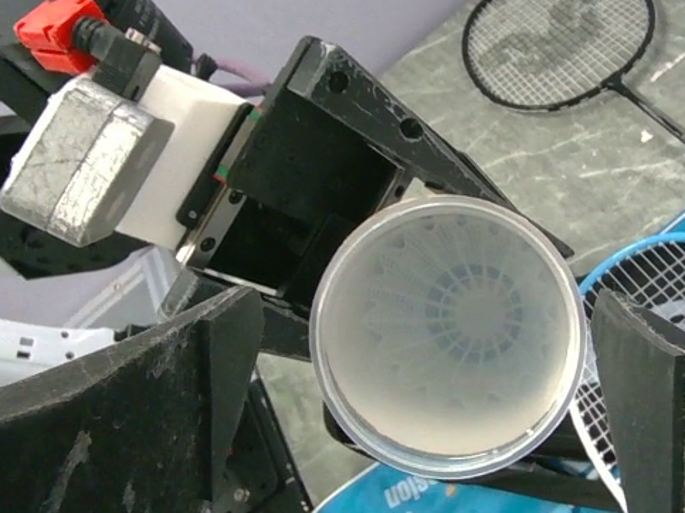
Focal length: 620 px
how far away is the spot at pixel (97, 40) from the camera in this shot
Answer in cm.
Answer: 18.5cm
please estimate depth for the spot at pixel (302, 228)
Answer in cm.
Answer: 24.9cm
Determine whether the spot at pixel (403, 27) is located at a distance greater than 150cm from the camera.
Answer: No
